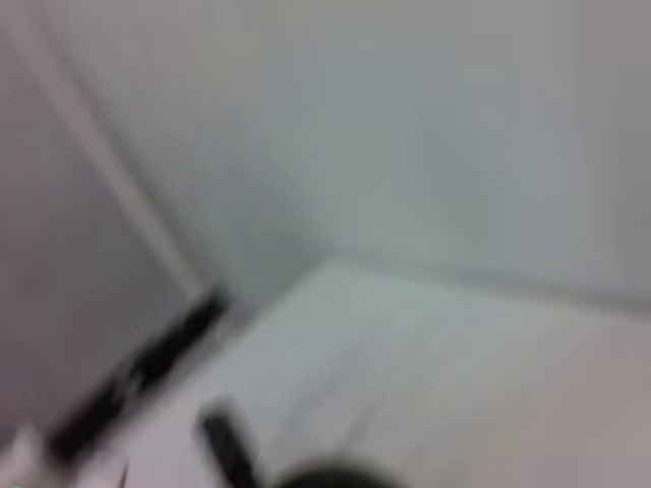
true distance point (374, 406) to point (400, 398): 2.3 centimeters
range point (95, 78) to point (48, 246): 28.2 centimeters
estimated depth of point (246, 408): 59.6 centimeters
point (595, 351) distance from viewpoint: 41.6 centimeters
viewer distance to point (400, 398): 48.6 centimeters
